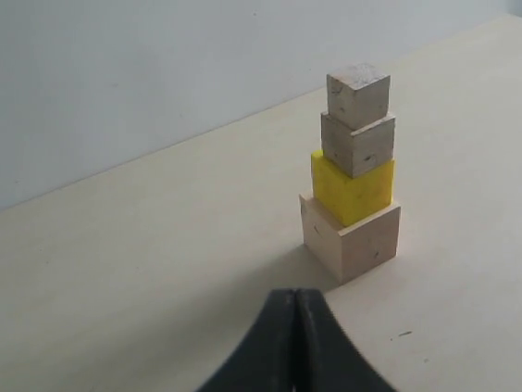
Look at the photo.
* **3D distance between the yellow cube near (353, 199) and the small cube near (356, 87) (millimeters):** 114
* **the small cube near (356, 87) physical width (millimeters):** 53
